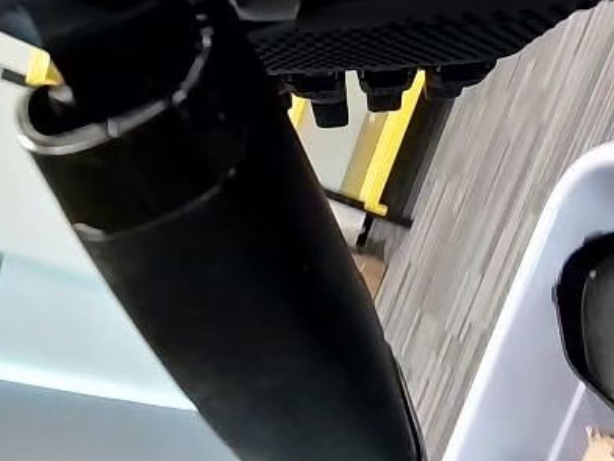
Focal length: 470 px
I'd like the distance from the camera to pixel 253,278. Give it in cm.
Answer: Maybe 6.3 cm.
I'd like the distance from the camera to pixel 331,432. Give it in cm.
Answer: Maybe 7.9 cm.
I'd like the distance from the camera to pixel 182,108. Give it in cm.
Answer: Maybe 5.4 cm.
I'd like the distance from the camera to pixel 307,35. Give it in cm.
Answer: Maybe 6.9 cm.
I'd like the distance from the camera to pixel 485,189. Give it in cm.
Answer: Maybe 129.3 cm.
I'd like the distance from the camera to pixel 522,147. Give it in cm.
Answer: Maybe 119.2 cm.
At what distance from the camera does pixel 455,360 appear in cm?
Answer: Looks like 119.8 cm.
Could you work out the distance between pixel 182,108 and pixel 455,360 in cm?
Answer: Somewhere around 126.4 cm.
